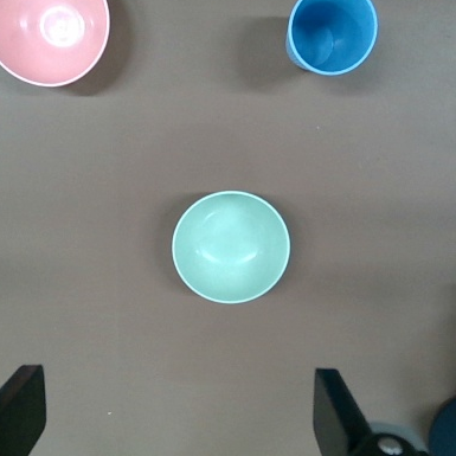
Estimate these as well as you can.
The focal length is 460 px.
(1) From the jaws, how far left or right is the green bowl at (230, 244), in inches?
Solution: right by 1.4 in
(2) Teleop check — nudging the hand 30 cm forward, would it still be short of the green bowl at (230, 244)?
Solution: yes
